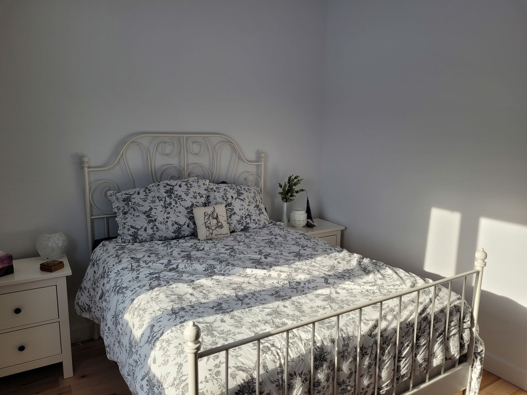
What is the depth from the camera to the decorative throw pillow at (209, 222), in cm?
276.6
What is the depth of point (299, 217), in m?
3.416
